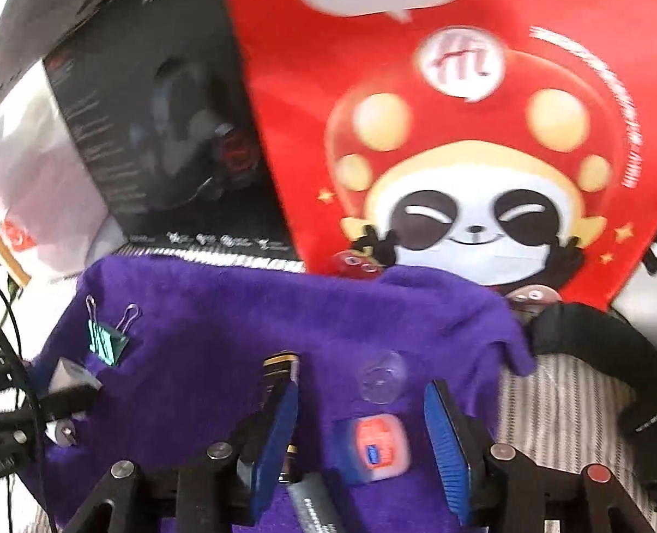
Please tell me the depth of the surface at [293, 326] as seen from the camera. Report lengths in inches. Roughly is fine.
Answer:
Its depth is about 8 in.
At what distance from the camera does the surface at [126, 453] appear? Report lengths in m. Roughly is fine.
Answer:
Its depth is about 0.17 m.
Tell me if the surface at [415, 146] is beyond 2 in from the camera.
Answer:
yes
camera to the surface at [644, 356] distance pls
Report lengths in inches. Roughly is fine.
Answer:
Close to 5 in.
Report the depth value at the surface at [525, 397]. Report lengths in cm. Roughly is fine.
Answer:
Approximately 16 cm.
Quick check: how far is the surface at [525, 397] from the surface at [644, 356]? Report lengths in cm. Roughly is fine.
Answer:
Around 9 cm.
